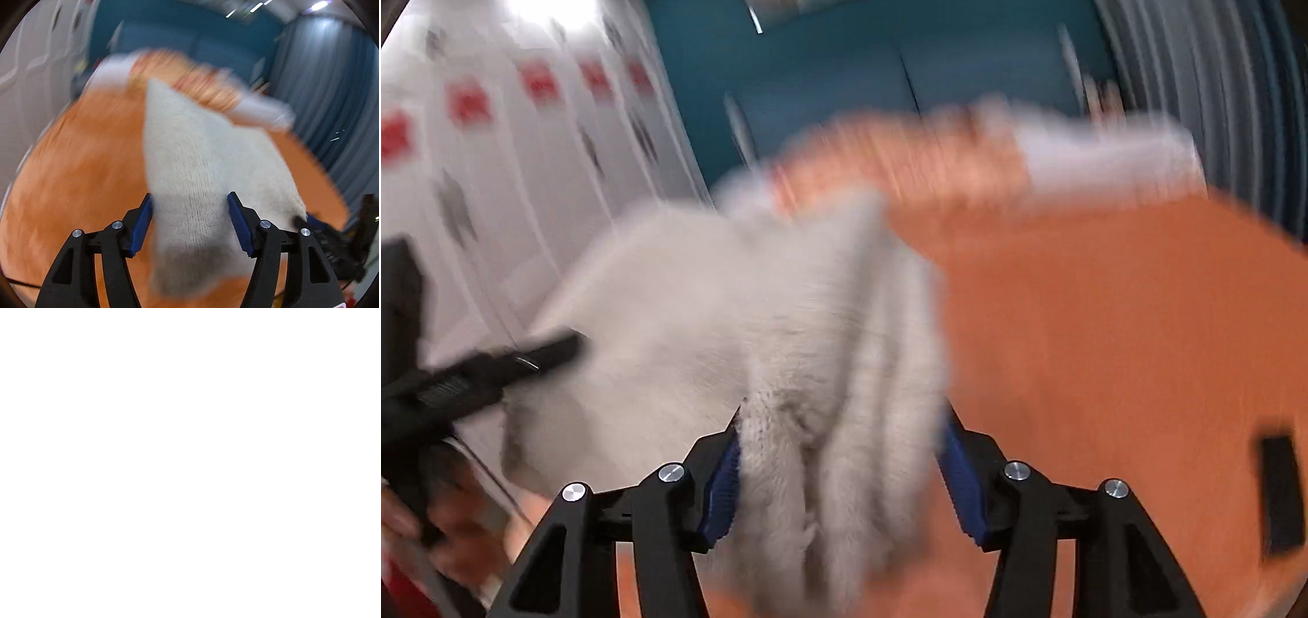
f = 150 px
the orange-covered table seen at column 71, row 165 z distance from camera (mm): 311
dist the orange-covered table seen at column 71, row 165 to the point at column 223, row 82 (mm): 1020
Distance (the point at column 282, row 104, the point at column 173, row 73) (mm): 1600
